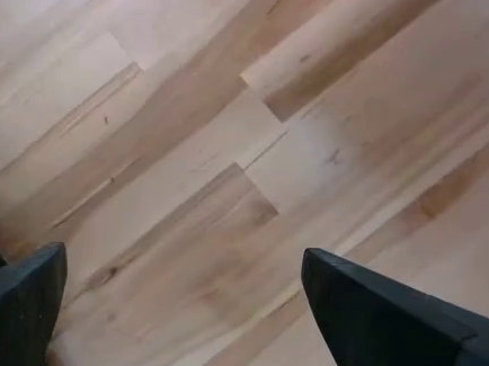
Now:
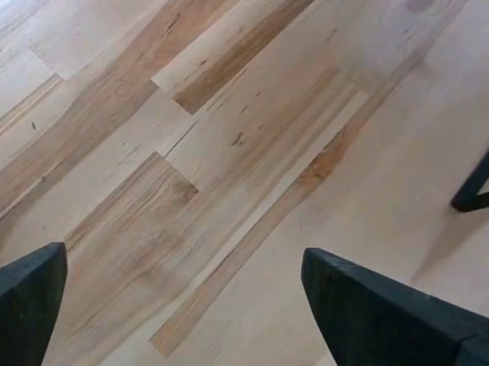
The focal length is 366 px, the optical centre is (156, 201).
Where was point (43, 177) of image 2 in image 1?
[112, 178]
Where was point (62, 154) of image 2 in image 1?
[134, 155]
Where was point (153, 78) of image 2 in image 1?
[243, 74]
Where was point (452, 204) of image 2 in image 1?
out of view
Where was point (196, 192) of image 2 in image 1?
[275, 213]
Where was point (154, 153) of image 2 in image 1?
[233, 164]
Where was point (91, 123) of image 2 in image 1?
[168, 122]
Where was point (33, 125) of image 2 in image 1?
[106, 119]
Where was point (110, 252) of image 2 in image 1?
[174, 268]
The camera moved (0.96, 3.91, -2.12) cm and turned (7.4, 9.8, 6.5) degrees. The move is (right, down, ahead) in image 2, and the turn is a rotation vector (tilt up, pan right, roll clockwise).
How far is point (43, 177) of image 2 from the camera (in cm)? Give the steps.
In image 1: (112, 178)
Lens distortion: small
Without the rotation = (112, 178) rotated by (-7.4, -9.8, -6.5) degrees = (47, 234)
Disparity in y = 234 - 177 = 57 px
Pixels from centre = 234 - 201 = 33 px
Depth = (focal length * move down - pixels from centre * move ahead) / disparity = (366 * 3.91 - 33 * (-2.12)) / 57 = (1431.06 - (-69.96)) / 57 = 1501.02 / 57 = 26.3 cm
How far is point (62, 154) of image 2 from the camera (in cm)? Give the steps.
In image 1: (134, 155)
Lens distortion: small
Without the rotation = (134, 155) rotated by (-7.4, -9.8, -6.5) degrees = (68, 208)
Disparity in y = 208 - 154 = 54 px
Pixels from centre = 208 - 201 = 7 px
Depth = (focal length * move down - pixels from centre * move ahead) / disparity = (366 * 3.91 - 7 * (-2.12)) / 54 = (1431.06 - (-14.84)) / 54 = 1445.9 / 54 = 26.8 cm
